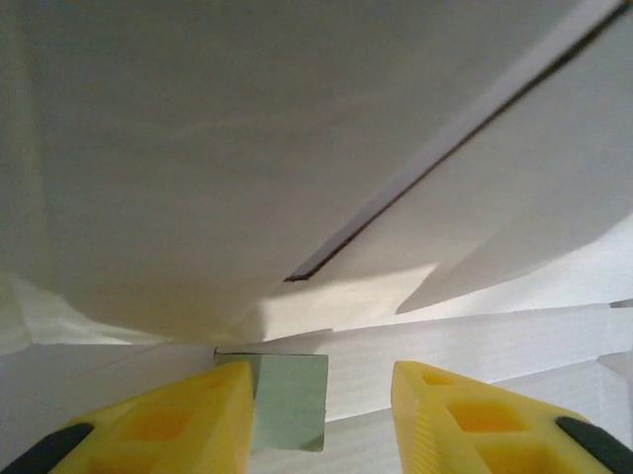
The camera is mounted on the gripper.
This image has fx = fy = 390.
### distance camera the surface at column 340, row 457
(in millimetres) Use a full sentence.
The depth of the surface at column 340, row 457 is 116 millimetres.

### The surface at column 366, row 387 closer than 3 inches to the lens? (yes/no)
No

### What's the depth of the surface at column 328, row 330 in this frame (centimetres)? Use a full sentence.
The surface at column 328, row 330 sits 11.6 centimetres from the camera.

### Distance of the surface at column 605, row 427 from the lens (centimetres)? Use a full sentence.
The camera is separated from the surface at column 605, row 427 by 19.6 centimetres.

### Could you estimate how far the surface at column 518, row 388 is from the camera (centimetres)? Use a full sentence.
Measured from the camera, the surface at column 518, row 388 is 16.1 centimetres away.

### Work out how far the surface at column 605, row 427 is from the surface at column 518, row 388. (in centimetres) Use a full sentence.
The surface at column 605, row 427 and the surface at column 518, row 388 sit about 7.9 centimetres from each other.

